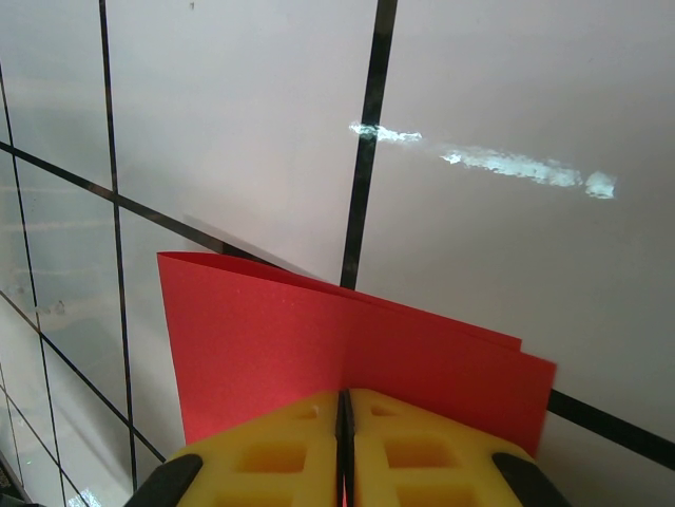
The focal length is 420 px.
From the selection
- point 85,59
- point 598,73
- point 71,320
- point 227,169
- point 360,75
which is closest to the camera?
point 598,73

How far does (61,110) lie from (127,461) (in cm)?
15.3

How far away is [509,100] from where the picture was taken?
61 mm

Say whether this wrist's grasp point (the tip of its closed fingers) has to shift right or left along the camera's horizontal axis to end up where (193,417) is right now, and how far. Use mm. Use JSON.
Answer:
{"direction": "left", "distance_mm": 48}

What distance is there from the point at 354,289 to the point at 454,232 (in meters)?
0.03

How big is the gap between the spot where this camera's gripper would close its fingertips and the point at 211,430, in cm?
5.6

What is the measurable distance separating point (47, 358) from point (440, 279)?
0.806ft

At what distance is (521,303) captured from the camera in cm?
6.6

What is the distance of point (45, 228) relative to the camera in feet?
0.63

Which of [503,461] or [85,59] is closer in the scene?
[503,461]

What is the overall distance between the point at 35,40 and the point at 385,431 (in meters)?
0.19

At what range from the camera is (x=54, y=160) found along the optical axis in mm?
168

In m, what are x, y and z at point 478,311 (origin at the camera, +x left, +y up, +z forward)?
(-0.024, -0.009, 0.071)

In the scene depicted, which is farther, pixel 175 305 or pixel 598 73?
pixel 175 305

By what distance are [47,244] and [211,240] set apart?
0.422 feet

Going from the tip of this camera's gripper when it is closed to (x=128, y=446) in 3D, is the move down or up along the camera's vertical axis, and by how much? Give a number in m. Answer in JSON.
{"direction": "down", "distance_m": 0.050}

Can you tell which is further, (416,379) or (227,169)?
(227,169)

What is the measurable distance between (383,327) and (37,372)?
262mm

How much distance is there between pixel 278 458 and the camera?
0.07 m

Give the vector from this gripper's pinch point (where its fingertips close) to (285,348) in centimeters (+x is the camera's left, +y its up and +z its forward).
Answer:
(1.4, 1.3, 0.4)

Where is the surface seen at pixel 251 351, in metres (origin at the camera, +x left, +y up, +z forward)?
(0.021, -0.023, 0.105)

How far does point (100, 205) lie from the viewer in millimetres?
151

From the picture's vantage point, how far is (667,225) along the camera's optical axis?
0.05m

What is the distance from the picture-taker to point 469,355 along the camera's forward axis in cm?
7.3

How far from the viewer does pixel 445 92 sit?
0.07 meters

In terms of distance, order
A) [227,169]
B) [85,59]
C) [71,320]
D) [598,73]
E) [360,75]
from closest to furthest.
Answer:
[598,73] < [360,75] < [227,169] < [85,59] < [71,320]

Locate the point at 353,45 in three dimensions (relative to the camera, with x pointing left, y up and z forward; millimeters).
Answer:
(-3, 38, 75)
